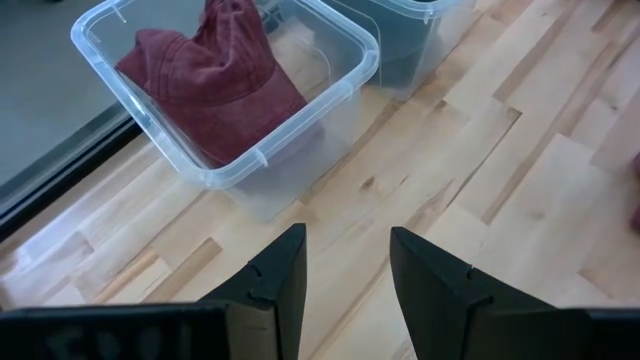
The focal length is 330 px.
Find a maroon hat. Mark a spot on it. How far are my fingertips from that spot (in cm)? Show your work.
Where the fingertips would meet: at (352, 239), depth ≈ 11.0 cm
Maroon hat: at (212, 76), depth ≈ 30.3 cm
Forward = object depth − fingertip depth = 30.3 − 11.0 = 19.3 cm
Right of the fingertips ≈ -11.4 cm
Down from the fingertips ≈ -11.9 cm
Straight-line distance = √(forward² + right² + down²) = √(19.3² + (-11.4)² + (-11.9)²) = 25.4 cm
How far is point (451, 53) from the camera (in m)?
0.45
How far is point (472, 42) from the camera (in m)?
0.46
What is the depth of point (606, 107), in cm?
39.2
